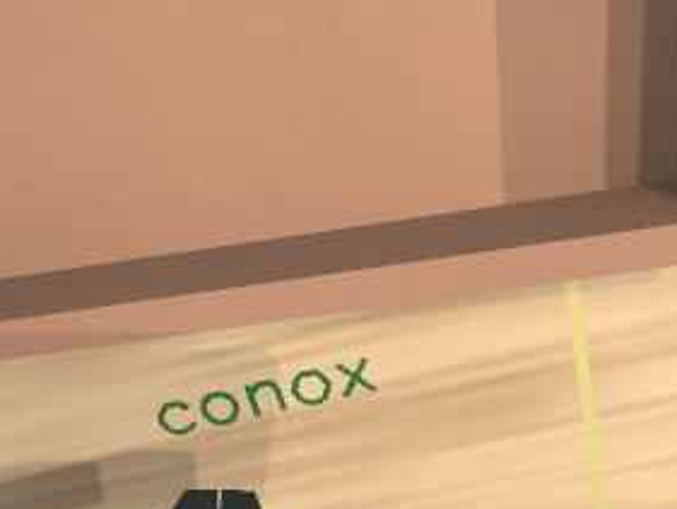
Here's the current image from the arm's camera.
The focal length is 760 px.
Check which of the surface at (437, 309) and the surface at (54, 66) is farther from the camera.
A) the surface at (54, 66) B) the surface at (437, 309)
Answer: B
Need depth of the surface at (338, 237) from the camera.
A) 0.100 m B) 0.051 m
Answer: A
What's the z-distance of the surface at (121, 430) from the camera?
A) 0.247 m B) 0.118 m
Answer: B
